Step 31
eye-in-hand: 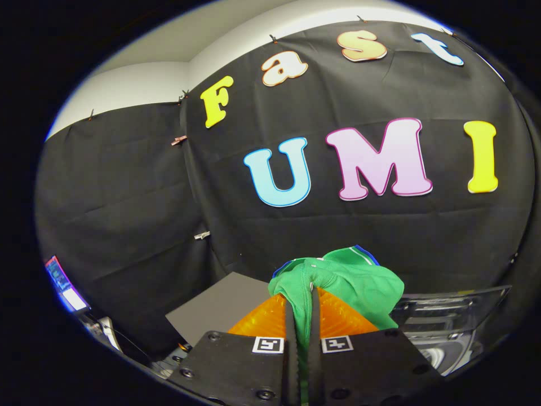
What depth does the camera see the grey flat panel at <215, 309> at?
About 41.1 cm.
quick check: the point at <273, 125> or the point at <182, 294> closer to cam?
The point at <273, 125>.
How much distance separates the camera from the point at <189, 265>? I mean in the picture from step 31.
About 106.1 cm.
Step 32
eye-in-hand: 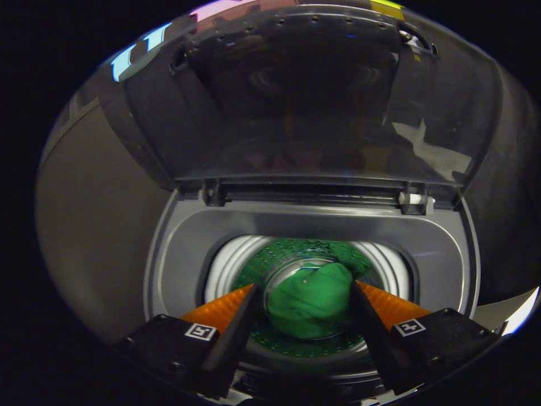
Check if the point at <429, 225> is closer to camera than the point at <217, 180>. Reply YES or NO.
YES.
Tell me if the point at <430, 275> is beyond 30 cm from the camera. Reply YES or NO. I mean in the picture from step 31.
YES.
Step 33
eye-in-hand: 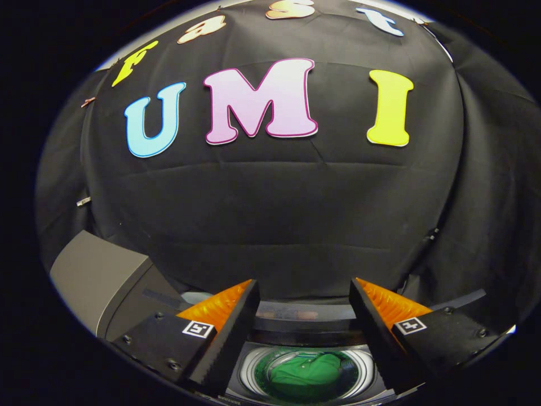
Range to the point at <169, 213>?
About 72.9 cm.
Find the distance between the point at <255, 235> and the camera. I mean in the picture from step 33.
About 70.0 cm.
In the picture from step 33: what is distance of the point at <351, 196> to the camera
About 57.0 cm.
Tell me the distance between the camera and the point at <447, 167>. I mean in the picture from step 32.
About 12.6 cm.
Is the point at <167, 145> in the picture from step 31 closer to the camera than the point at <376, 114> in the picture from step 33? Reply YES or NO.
NO.
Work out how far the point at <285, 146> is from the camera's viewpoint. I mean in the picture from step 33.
About 53.9 cm.
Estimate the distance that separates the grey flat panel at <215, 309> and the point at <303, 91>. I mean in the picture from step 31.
About 93.0 cm.
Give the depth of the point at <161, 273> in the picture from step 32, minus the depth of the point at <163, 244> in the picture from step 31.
-76.0 cm.
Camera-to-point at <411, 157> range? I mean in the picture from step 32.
About 13.9 cm.
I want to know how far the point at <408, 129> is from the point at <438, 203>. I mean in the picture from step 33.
About 38.1 cm.
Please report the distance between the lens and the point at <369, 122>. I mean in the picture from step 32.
About 12.8 cm.
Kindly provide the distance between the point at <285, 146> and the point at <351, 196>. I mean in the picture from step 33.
About 29.3 cm.
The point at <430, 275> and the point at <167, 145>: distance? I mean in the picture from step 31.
About 170.5 cm.
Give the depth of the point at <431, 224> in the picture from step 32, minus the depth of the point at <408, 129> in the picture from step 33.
-28.6 cm.
